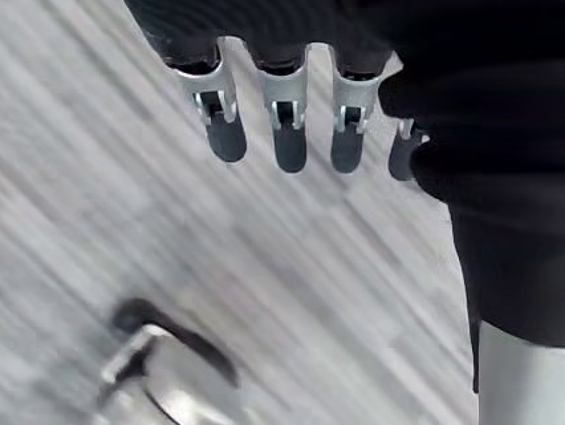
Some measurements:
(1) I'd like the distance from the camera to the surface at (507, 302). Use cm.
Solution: 6.8 cm.
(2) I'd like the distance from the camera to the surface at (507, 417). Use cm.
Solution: 7.8 cm.
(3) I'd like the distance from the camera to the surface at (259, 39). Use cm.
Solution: 9.7 cm.
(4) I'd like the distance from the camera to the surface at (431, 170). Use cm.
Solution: 6.9 cm.
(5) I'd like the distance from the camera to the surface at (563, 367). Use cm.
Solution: 6.7 cm.
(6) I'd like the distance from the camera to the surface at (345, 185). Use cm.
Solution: 56.5 cm.
